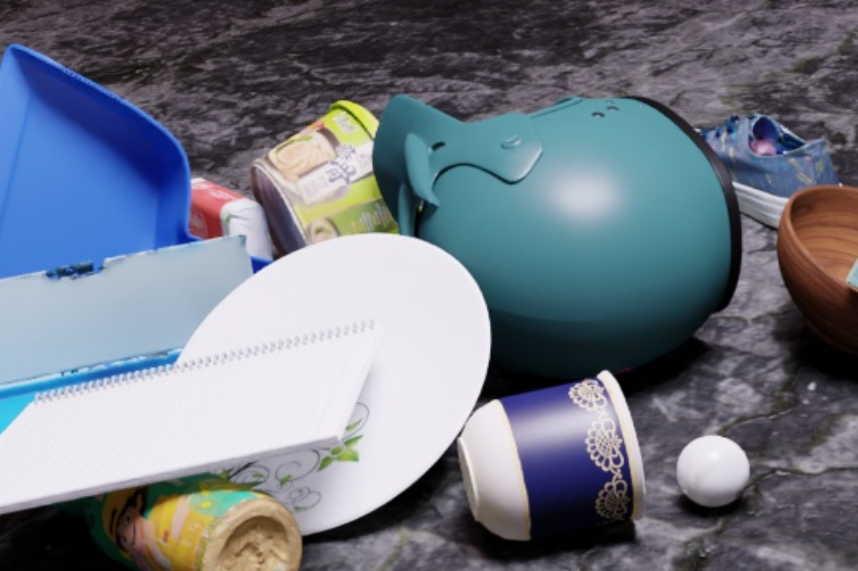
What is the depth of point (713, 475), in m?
0.809
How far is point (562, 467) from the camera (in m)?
0.789
